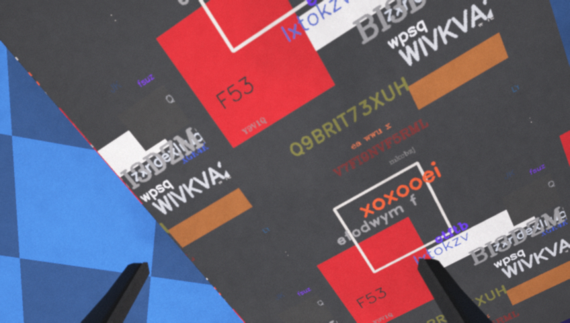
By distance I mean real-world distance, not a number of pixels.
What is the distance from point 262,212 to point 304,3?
67 mm

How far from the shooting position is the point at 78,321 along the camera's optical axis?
0.160 meters

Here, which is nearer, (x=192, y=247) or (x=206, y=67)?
(x=206, y=67)

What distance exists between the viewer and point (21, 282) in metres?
0.152

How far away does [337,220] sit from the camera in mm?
118

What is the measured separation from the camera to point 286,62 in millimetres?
99

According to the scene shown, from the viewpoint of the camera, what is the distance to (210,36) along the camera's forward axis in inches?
3.78

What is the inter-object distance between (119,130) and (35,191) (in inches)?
2.54

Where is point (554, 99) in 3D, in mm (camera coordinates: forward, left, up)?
(106, -86, 20)

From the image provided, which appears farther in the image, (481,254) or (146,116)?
(481,254)

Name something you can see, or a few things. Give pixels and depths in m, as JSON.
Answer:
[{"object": "book", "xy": [329, 144], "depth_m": 0.108}]

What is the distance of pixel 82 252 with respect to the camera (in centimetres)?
14.8

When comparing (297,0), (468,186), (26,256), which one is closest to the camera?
(297,0)

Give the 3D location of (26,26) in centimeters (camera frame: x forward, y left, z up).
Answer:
(9.3, 7.2, 3.8)

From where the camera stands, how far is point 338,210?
0.382 ft

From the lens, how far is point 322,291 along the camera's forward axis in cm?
12.8

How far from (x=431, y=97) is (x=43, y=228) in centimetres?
16.2

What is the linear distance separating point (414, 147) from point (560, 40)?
0.052 m
